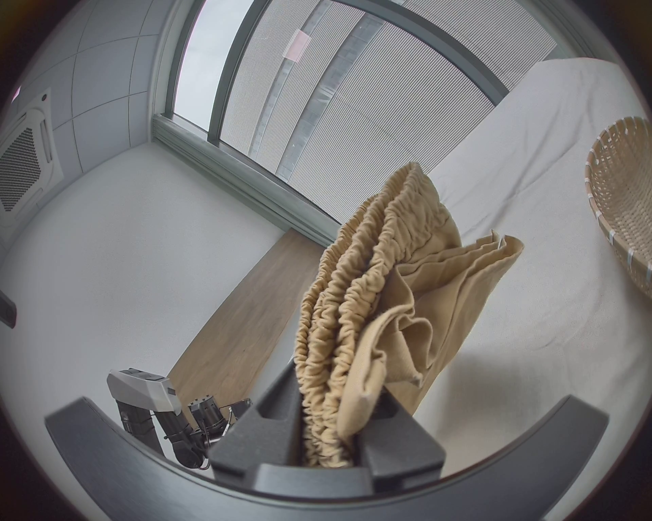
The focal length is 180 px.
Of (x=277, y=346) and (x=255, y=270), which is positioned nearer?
(x=277, y=346)

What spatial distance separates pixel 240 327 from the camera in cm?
89.5

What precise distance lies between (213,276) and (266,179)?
0.813 meters

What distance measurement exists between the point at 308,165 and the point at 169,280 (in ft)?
4.059

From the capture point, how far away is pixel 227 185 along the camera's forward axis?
4.445 feet

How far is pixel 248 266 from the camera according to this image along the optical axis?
117.8 centimetres

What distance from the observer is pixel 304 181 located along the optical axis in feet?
4.348

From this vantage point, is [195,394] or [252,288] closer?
[195,394]

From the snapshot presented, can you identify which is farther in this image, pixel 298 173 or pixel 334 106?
pixel 298 173

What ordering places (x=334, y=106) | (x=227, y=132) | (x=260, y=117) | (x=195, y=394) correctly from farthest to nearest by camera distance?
(x=227, y=132), (x=260, y=117), (x=334, y=106), (x=195, y=394)

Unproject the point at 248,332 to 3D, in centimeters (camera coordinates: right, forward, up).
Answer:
(-42.8, 89.8, -39.9)

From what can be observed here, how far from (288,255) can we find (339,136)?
0.909 metres

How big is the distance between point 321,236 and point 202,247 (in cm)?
89.1

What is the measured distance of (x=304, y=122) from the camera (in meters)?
1.018

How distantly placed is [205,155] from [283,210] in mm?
883

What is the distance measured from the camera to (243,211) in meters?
1.411

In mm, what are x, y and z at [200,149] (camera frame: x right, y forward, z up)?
(-1078, 1161, 964)

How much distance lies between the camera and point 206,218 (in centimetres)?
119.4

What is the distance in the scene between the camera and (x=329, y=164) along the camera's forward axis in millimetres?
1164

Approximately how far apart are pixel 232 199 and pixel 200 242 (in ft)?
1.756

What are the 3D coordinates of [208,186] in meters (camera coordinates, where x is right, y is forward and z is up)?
(-1.063, 1.347, 0.678)

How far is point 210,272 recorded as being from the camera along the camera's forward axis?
3.347 ft

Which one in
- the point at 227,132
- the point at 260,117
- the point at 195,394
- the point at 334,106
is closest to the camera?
the point at 195,394
